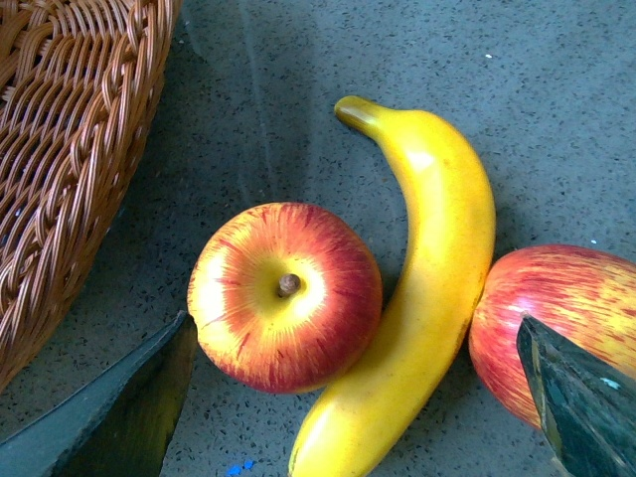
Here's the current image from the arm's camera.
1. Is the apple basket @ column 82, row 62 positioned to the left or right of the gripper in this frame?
left
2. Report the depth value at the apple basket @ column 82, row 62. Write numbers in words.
twenty-one centimetres
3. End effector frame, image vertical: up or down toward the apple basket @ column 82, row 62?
up
